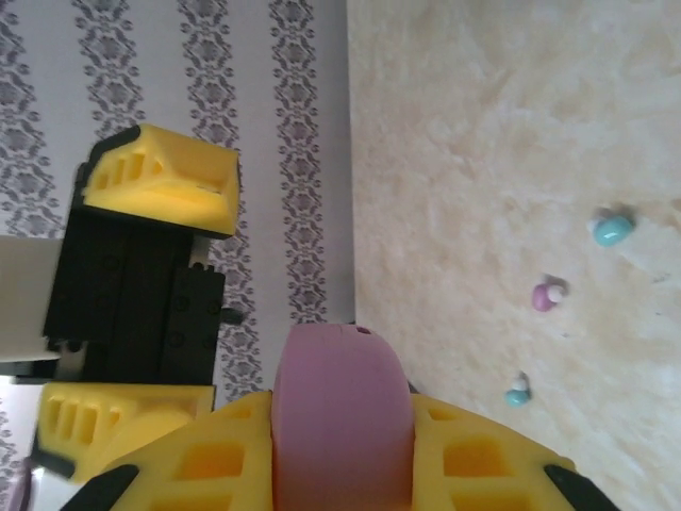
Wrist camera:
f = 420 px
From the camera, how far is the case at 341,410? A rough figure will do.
0.07 m

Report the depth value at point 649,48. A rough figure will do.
0.23 m

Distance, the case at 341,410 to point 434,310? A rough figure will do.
0.42 m

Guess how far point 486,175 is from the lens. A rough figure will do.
0.37 m

